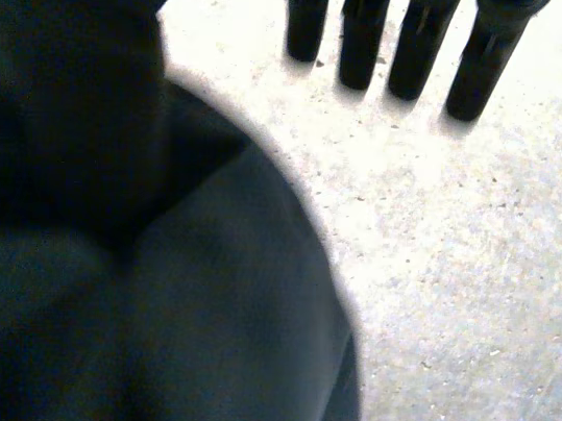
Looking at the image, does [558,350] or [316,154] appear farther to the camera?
[558,350]

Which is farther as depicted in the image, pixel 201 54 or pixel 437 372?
pixel 437 372

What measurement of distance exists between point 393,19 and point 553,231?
14.89 inches

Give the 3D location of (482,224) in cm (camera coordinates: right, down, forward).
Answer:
(27.5, 1.9, 55.0)

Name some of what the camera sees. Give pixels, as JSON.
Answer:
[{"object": "garment", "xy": [225, 318]}]

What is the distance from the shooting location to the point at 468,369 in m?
0.61

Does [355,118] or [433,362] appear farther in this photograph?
[433,362]

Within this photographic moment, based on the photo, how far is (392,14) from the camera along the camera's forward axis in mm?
460

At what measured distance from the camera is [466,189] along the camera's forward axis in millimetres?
533

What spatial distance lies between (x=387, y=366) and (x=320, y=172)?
30.0cm

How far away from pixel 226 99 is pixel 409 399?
1.633 ft

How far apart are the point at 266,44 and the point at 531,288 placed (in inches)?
19.92

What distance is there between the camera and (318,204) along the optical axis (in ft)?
1.66

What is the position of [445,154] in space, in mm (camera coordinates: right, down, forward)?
(211, -71, 516)

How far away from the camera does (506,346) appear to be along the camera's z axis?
1.998ft

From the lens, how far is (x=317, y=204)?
1.662 ft

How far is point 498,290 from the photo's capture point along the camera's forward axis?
581 mm

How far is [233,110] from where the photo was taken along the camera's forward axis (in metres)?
0.46
